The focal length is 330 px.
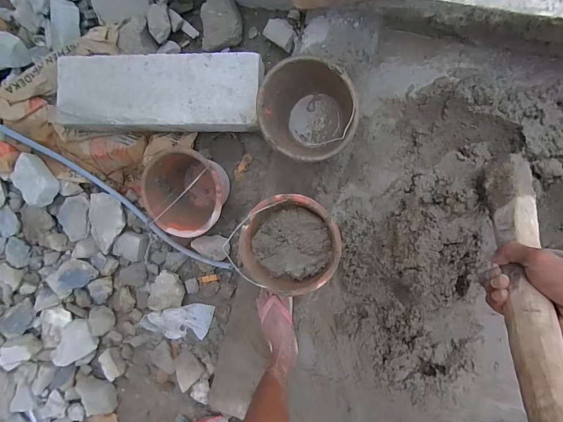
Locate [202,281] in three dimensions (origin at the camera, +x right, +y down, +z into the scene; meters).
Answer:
(-0.248, 0.223, 1.029)

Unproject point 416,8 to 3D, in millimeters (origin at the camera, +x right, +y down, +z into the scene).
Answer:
(324, -485, 782)

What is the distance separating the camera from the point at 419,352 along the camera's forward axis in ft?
3.156

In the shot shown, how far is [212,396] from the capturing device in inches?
39.74

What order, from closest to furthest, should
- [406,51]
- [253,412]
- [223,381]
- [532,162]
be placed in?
[253,412] → [532,162] → [406,51] → [223,381]

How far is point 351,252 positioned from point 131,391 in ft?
2.828

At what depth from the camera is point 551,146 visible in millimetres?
801

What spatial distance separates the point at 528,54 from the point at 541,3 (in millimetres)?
162

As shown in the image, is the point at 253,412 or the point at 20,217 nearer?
the point at 253,412

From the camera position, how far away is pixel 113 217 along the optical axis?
38.99 inches

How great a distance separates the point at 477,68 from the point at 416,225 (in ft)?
2.034

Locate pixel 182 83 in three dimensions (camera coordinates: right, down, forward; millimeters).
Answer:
(-268, -344, 882)

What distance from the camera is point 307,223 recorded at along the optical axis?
786mm

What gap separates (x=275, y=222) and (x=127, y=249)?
1.746 ft

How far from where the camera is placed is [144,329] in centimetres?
105.9

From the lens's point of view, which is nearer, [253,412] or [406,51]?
[253,412]

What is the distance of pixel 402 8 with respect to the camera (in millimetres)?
792

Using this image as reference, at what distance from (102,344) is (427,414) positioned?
100.6cm

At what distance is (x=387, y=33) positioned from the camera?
2.951ft

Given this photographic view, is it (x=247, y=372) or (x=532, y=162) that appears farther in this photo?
(x=247, y=372)

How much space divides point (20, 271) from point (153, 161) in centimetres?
64.5

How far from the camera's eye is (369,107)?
36.34 inches

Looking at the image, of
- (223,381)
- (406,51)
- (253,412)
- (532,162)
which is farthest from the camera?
(223,381)
